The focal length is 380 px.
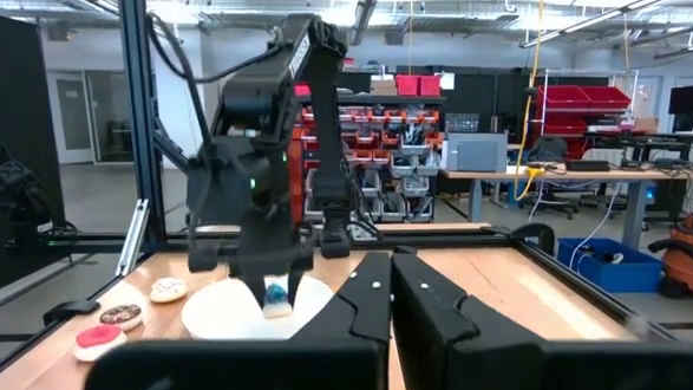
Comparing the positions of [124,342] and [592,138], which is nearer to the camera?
[124,342]

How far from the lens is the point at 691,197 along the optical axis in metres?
2.97

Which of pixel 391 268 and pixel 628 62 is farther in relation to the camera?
pixel 628 62

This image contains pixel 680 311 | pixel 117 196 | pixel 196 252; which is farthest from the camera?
pixel 117 196

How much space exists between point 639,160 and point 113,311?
3543 mm

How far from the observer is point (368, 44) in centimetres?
477.5

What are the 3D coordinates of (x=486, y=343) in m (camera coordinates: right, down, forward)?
(0.021, 0.022, 0.056)

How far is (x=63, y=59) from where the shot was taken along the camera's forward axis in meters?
4.53

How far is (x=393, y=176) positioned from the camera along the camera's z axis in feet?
7.64

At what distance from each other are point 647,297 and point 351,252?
7.415 ft

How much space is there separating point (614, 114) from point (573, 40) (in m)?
1.97

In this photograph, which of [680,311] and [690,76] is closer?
[680,311]

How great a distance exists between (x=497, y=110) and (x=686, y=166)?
1702 millimetres

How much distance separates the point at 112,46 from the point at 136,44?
4819 millimetres

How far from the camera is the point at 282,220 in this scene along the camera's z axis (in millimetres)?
397

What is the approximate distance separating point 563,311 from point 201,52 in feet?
17.06

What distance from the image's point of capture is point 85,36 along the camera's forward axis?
178.07 inches

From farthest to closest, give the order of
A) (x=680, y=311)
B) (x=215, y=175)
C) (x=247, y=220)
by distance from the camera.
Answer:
(x=680, y=311)
(x=247, y=220)
(x=215, y=175)

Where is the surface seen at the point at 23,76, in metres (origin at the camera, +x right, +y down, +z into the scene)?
(-2.063, -0.757, 2.433)

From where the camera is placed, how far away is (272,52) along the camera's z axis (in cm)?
46.1

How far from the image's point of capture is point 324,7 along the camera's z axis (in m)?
4.54

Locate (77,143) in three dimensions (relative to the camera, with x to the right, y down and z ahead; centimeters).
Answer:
(-324.2, -61.8, 459.4)

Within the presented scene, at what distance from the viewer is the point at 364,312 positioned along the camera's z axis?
0.220 feet
